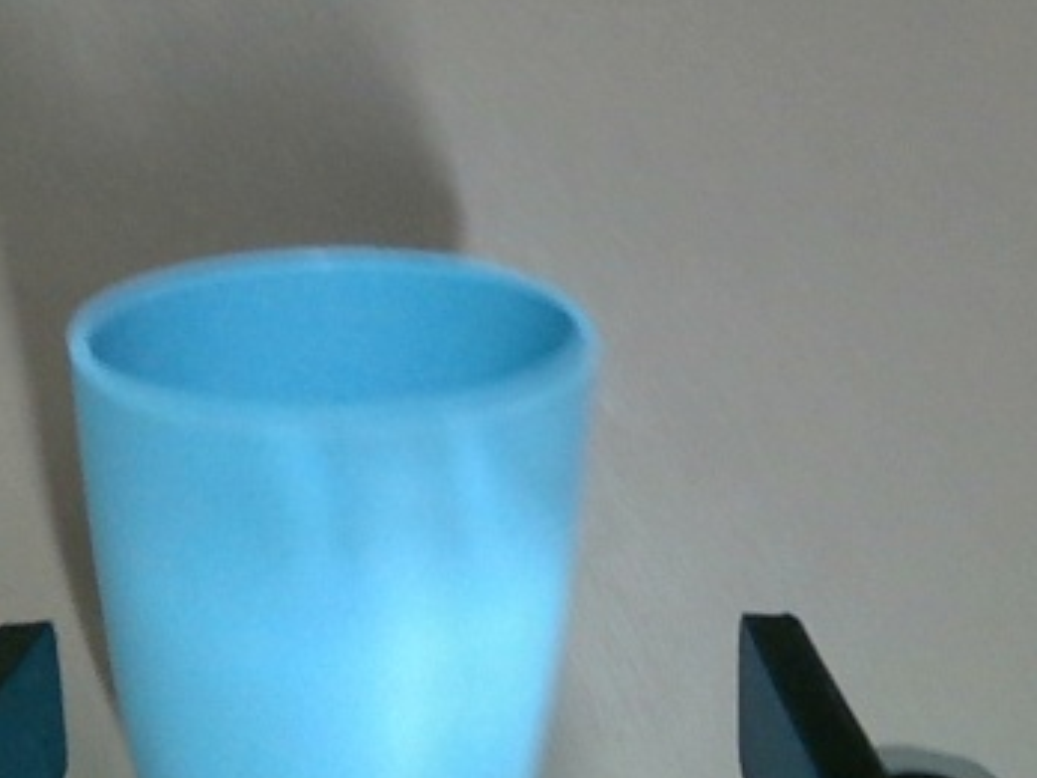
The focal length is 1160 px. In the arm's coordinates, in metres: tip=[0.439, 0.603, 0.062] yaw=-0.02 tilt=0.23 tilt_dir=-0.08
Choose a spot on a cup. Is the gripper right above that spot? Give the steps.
Cup: pixel (329, 544)
Going straight down, the gripper lands at: (402, 639)
Gap right in the picture ≈ -0.010 m
Gap up in the picture ≈ 0.017 m
Picture right, in the arm's axes = (cos(yaw), sin(yaw)) = (cos(-0.02), sin(-0.02)) = (1.000, -0.020)
Picture up, in the arm's axes = (-sin(yaw), cos(yaw)) = (0.020, 1.000)
Move = gap right × picture right + gap up × picture up = -0.010 × (1.000, -0.020) + 0.017 × (0.020, 1.000) = (-0.010, 0.017) m
Target = tip + move = (0.439, 0.603) + (-0.010, 0.017) = (0.429, 0.620) m
Distance to move = √((-0.010)² + 0.017²) = 0.01972 m
Lined up (within 0.02 m)? 0.01972 < 0.02, so yes
